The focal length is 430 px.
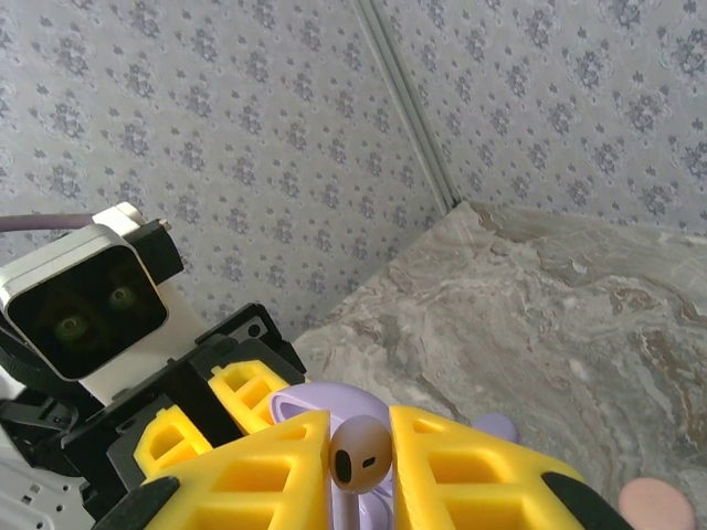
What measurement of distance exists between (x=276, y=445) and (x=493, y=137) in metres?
0.784

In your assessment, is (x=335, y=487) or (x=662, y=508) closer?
(x=335, y=487)

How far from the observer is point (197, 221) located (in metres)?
0.730

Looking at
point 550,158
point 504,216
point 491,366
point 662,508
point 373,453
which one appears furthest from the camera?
point 504,216

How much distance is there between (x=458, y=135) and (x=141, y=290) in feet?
2.551

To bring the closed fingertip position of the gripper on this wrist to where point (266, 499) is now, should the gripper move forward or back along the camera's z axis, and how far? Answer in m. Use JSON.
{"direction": "back", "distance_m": 0.035}

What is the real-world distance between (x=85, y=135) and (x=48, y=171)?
0.242 feet

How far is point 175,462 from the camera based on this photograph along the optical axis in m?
0.136

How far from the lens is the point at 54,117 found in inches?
23.75

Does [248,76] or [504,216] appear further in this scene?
[504,216]

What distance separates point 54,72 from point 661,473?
2.776 feet

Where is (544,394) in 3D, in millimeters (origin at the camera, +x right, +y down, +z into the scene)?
(212, 145, 480)

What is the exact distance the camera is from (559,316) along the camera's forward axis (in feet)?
1.830

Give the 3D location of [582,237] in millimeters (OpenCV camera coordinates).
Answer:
(347, -42, 654)

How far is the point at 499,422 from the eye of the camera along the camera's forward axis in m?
0.459

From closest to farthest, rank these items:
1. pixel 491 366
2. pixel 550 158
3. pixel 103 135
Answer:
pixel 491 366
pixel 103 135
pixel 550 158

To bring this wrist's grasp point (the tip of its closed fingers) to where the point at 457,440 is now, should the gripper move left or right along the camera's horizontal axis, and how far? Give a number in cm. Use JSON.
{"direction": "right", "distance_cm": 1.7}

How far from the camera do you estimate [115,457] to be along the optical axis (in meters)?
0.140

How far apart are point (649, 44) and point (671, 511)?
47.6cm

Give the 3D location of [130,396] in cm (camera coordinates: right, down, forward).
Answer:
(-8.7, 5.1, 16.6)

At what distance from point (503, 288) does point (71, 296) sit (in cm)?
59.9

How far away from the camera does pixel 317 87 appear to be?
30.77 inches

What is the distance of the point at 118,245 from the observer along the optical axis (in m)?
0.145

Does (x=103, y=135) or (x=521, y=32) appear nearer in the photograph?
(x=521, y=32)

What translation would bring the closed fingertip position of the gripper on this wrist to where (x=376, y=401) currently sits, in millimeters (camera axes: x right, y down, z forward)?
(5, 3, 27)

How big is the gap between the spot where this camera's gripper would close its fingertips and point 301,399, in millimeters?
32

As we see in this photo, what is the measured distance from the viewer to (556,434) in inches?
17.25
